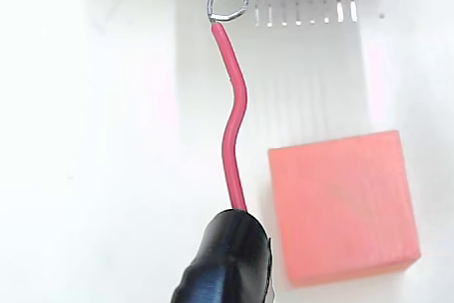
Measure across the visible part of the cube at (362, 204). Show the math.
True size ≈ 5.1 cm
Endpoints: (278, 220), (410, 196)
Apparent size = sqrt((410 - 278)^2 + (220 - 196)^2) = 134 px
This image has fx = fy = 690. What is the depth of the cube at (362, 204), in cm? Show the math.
Distance = focal length * true size / apparent size = 690 * 5.1 / 134 = 26.3 cm
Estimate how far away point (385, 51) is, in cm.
33.1
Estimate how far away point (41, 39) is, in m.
0.34
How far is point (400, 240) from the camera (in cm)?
25.2
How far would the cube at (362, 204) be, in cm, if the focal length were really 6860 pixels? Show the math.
Distance = focal length * true size / apparent size = 6860 * 5.1 / 134 = 261.1 cm
